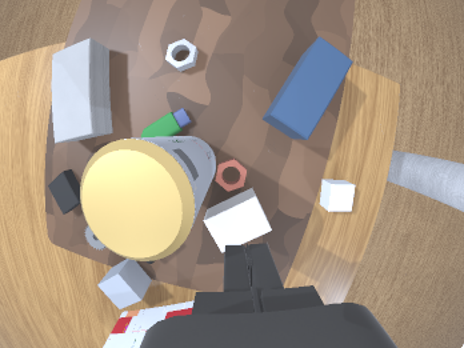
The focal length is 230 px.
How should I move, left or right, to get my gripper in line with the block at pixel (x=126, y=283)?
left

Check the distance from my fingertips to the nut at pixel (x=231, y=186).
8 centimetres

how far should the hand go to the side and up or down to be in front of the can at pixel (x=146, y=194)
4 centimetres left and 6 centimetres up

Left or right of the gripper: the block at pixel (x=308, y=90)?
right

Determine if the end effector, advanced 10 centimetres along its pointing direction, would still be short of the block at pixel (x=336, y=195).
no

